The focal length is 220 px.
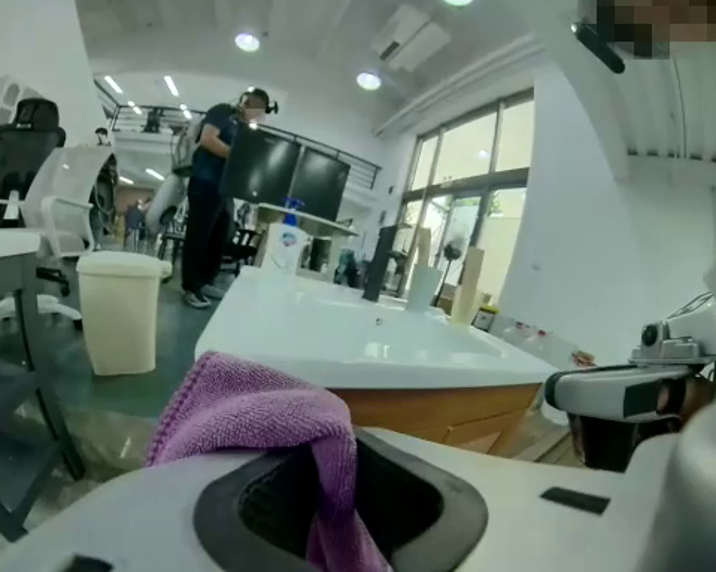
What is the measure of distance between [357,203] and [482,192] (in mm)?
3671

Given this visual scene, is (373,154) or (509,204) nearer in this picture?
(509,204)

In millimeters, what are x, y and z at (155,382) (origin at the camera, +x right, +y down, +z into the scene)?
(-683, 312, 542)

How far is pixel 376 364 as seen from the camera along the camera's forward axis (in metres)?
0.173

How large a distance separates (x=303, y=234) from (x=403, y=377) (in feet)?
1.182

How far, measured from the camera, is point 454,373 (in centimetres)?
21.4

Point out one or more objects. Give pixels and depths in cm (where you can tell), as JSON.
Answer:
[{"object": "person", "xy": [206, 189], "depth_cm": 123.2}, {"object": "cloth", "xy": [264, 416]}]

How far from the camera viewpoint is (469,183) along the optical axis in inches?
158.35

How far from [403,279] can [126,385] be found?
16.621 feet

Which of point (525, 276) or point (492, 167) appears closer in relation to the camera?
point (525, 276)

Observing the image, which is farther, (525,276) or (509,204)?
(509,204)

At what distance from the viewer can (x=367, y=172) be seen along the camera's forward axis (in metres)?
6.602

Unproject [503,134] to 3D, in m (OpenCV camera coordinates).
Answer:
(2.702, -2.824, 3.514)

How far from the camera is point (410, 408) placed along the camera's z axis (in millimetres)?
222

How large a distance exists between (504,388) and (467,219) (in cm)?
437.9

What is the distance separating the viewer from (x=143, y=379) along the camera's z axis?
0.526 metres

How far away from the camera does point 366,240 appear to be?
6596 mm

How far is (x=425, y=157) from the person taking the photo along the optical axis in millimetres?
5556
